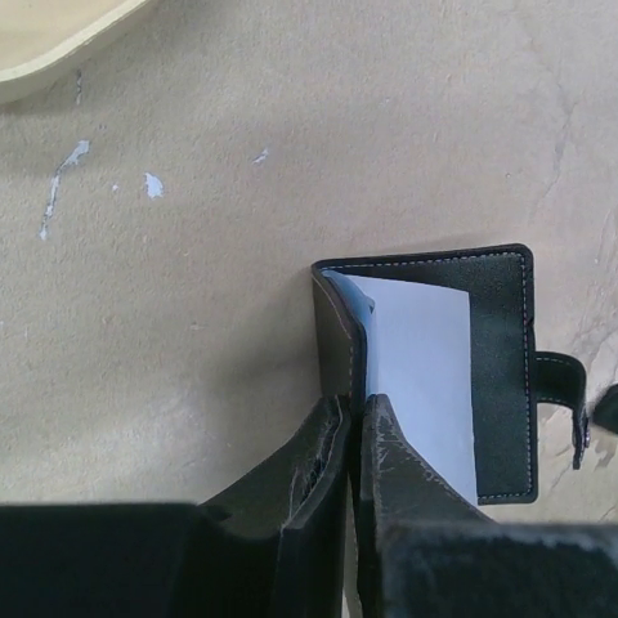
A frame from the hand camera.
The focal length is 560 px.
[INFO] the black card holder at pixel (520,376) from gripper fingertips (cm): 7.6
